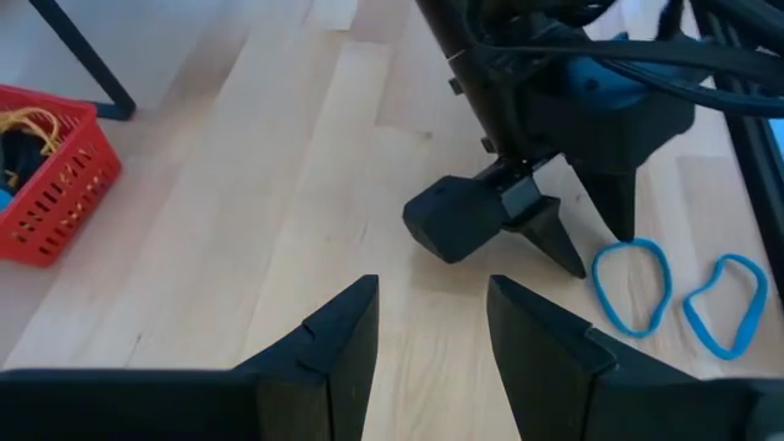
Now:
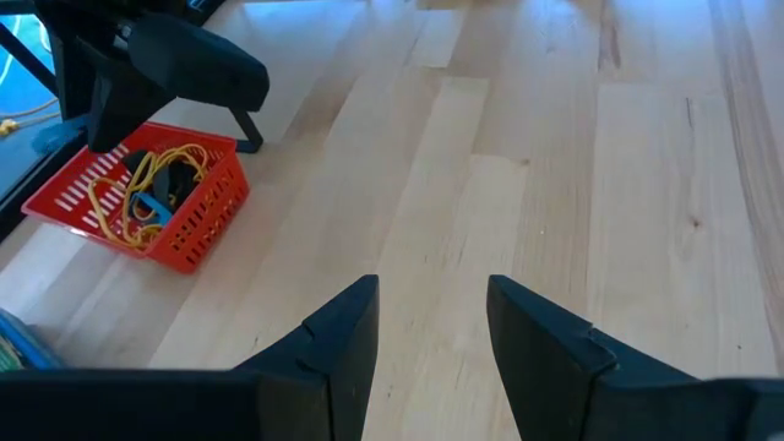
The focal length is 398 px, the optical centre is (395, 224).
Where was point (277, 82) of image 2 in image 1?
[151, 35]
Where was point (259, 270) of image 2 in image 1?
[137, 258]
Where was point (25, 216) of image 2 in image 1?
out of view
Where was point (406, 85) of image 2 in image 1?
[304, 47]
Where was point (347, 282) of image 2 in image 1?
[243, 267]
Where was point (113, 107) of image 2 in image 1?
moved
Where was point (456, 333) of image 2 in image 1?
hidden
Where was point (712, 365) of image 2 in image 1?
hidden
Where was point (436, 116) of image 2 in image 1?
[337, 84]
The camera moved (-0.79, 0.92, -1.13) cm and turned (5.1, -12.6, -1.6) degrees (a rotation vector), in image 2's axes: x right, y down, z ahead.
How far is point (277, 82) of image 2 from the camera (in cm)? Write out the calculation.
Match in image 1: (151, 35)
Lens distortion: small
With the camera's turn undone = (151, 35) rotated by (-5.1, 12.6, 1.6) degrees = (269, 88)
Parallax in x = 269 − 277 = -8 px, too small to triangulate
Depth ≈ 44.9 cm
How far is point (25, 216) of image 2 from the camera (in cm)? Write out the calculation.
Match in image 1: out of view, so can't triangulate
Depth ≈ 40.0 cm
